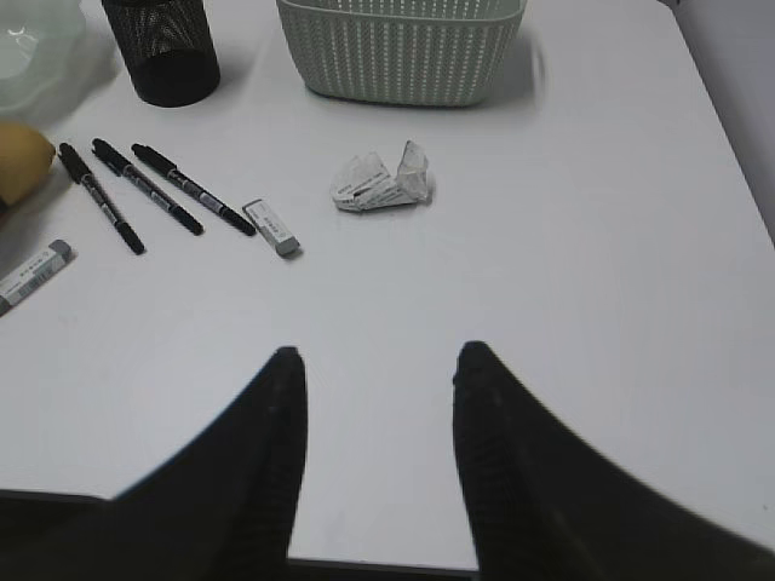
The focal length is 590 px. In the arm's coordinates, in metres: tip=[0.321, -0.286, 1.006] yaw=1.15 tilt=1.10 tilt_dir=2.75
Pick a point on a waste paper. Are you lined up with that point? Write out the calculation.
Waste paper: at (382, 182)
Going straight down, the gripper lands: below the picture
Error right in the picture ≈ -0.004 m
Error up in the picture ≈ 0.262 m
Picture right, in the arm's axes = (cos(yaw), sin(yaw)) = (cos(1.15), sin(1.15)) = (0.408, 0.913)
Picture up, in the arm's axes = (-sin(yaw), cos(yaw)) = (-0.913, 0.408)
Move = error right × picture right + error up × picture up = -0.004 × (0.408, 0.913) + 0.262 × (-0.913, 0.408) = (-0.241, 0.103) m
Target = tip + move = (0.321, -0.286) + (-0.241, 0.103) = (0.080, -0.183) m
Length of the move = √((-0.241)² + 0.103²) = 0.262 m
Lined up (within 0.02 m)? 0.262 ≥ 0.02, so no
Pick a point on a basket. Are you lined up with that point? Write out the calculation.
Basket: at (400, 55)
Going straight down, the gripper lands: below the picture
Error right in the picture ≈ 0.013 m
Error up in the picture ≈ 0.361 m
Picture right, in the arm's axes = (cos(yaw), sin(yaw)) = (cos(1.15), sin(1.15)) = (0.408, 0.913)
Picture up, in the arm's axes = (-sin(yaw), cos(yaw)) = (-0.913, 0.408)
Move = error right × picture right + error up × picture up = 0.013 × (0.408, 0.913) + 0.361 × (-0.913, 0.408) = (-0.324, 0.159) m
Target = tip + move = (0.321, -0.286) + (-0.324, 0.159) = (-0.003, -0.127) m
Length of the move = √((-0.324)² + 0.159²) = 0.361 m
Lined up (within 0.02 m)? 0.361 ≥ 0.02, so no
